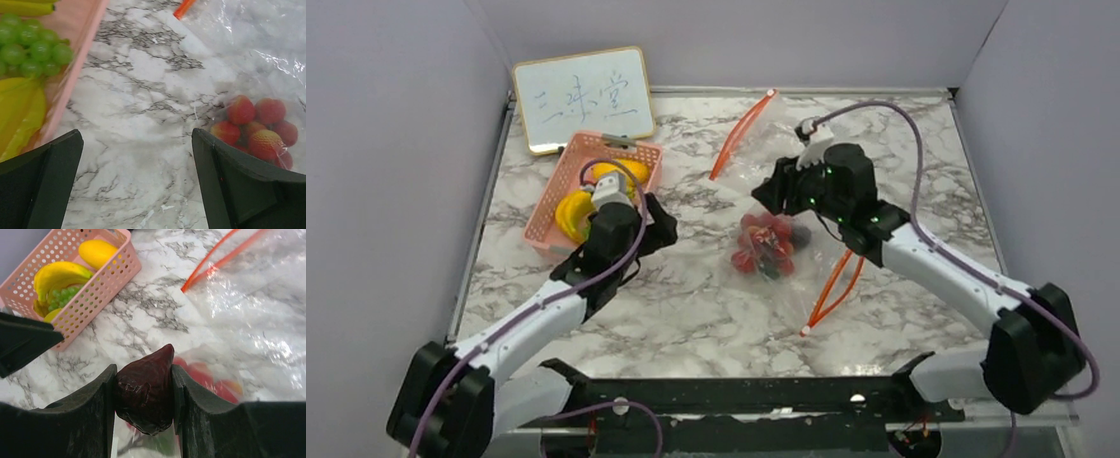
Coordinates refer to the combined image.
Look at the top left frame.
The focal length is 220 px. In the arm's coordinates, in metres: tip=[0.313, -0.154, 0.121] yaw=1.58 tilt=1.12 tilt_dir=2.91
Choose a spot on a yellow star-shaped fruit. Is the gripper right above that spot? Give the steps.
Yellow star-shaped fruit: at (2, 117)
Spot straight below the gripper: (97, 138)
Gap right in the image: about -0.086 m
Gap up in the image: about 0.014 m
Image right, in the arm's axes = (cos(yaw), sin(yaw)) = (cos(1.58), sin(1.58)) = (-0.009, 1.000)
Image up, in the arm's axes = (-sin(yaw), cos(yaw)) = (-1.000, -0.009)
Move = gap right * image right + gap up * image up = -0.086 * (-0.009, 1.000) + 0.014 * (-1.000, -0.009) = (-0.013, -0.086) m
New position = tip + move = (0.313, -0.154) + (-0.013, -0.086) = (0.300, -0.240) m
Distance to move = sqrt((-0.013)^2 + (-0.086)^2) = 0.087 m
Lined up (within 0.02 m)? 0.087 >= 0.02, so no
